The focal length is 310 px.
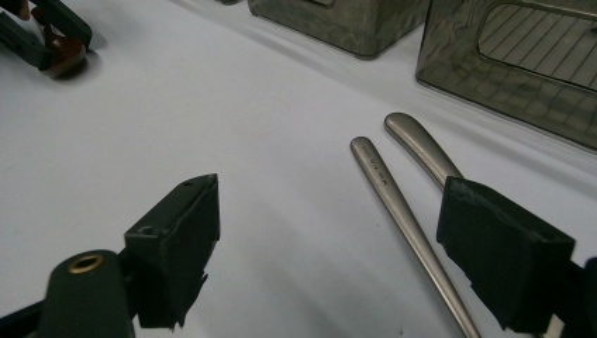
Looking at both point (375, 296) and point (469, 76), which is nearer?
point (375, 296)

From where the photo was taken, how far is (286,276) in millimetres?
133

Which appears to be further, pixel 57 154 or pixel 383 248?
pixel 57 154

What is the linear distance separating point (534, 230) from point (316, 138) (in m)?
0.131

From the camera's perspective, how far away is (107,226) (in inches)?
6.32

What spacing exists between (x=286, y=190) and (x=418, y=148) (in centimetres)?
7.6

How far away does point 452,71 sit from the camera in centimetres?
18.5

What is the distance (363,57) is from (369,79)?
0.081ft

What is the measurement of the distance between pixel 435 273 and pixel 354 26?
6.82 inches

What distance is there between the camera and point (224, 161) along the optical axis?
0.595ft

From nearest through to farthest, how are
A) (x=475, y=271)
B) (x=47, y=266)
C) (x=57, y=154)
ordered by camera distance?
(x=475, y=271) < (x=47, y=266) < (x=57, y=154)

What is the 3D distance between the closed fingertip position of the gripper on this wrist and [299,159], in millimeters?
65

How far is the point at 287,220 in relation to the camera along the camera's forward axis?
0.497 feet

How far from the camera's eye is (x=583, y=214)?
0.136 meters

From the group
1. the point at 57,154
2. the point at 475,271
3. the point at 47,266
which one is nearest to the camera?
the point at 475,271

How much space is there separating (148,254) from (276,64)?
20.6 centimetres

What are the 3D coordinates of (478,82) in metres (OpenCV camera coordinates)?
(0.105, -0.051, 0.178)

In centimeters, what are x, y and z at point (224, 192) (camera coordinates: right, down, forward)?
(-4.0, 1.3, 16.7)

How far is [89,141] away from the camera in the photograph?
0.206 meters

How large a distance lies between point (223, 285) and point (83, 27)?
0.255 m

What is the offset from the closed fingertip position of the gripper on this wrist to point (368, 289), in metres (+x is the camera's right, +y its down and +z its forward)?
(0.020, 0.043, 0.014)

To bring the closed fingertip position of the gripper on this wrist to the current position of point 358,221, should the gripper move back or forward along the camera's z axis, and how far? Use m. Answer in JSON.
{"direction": "forward", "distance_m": 0.034}

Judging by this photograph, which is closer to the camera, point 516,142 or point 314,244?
point 314,244

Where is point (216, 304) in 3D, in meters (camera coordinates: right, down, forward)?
(-0.035, 0.057, 0.129)

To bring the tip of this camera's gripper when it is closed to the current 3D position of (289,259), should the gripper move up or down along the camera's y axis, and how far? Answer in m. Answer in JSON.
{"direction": "down", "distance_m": 0.034}

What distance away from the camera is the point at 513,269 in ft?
0.219

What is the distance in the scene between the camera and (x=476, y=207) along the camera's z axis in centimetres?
7.9
